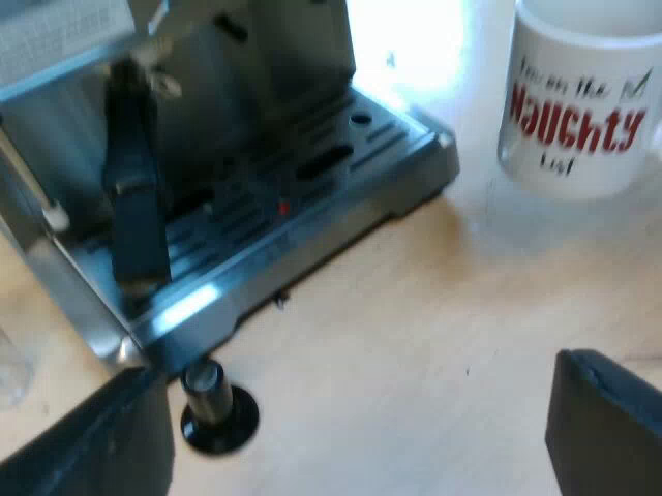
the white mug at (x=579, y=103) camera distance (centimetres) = 30.2
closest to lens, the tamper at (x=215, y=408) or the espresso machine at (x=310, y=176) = tamper
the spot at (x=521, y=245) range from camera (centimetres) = 50.2
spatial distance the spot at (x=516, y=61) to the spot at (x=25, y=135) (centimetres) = 28.9
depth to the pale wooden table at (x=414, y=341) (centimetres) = 44.7
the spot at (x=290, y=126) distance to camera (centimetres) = 51.5
